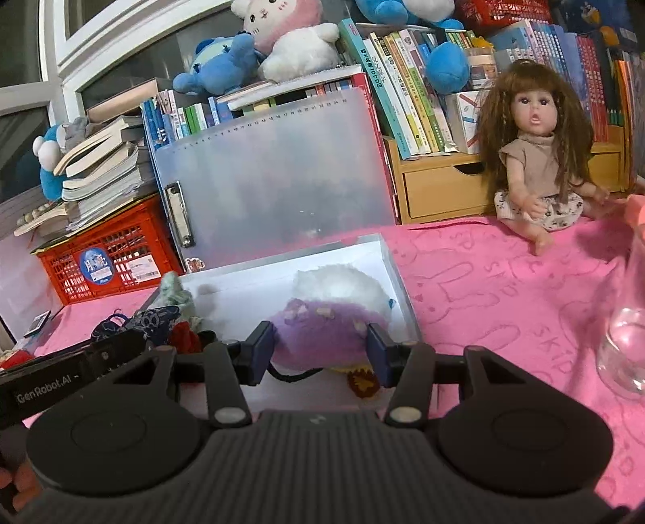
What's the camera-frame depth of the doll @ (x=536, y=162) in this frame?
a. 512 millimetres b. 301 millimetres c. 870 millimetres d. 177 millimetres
b
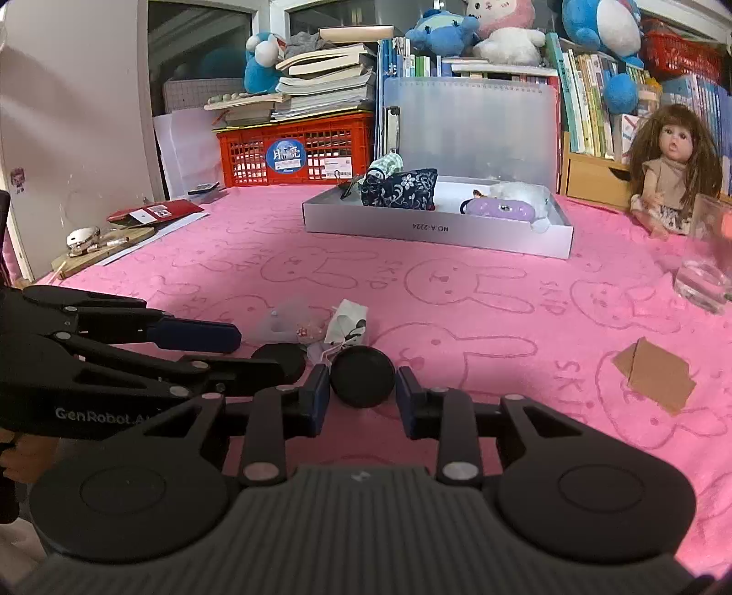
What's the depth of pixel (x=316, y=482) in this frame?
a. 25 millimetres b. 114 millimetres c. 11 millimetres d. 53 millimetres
d
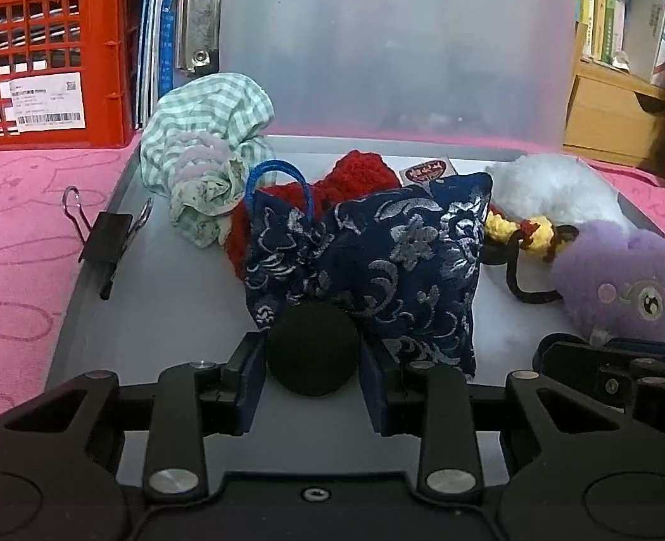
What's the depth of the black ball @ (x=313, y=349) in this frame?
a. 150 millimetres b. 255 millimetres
a
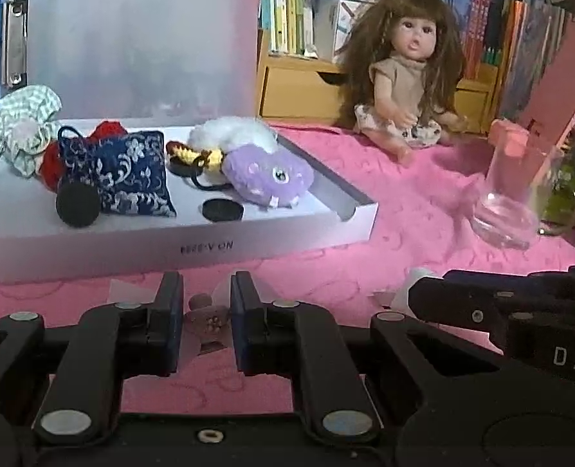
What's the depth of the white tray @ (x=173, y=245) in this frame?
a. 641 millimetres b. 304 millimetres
b
